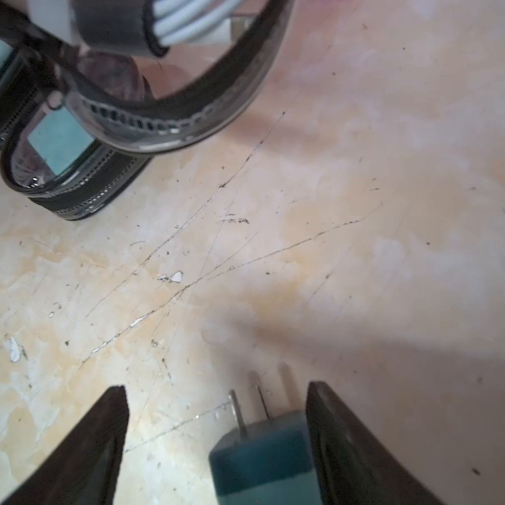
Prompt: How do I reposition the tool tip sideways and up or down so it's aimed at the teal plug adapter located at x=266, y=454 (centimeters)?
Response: Right: 1.9 cm, then down: 2.1 cm

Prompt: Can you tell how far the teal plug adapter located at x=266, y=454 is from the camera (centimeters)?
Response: 10.3 cm

